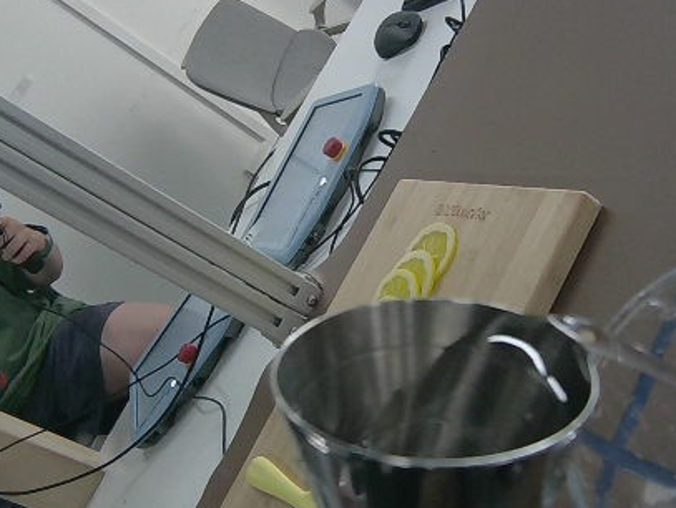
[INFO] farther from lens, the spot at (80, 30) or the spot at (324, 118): the spot at (80, 30)
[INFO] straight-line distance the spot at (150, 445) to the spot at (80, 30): 172 cm
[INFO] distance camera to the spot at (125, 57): 254 cm
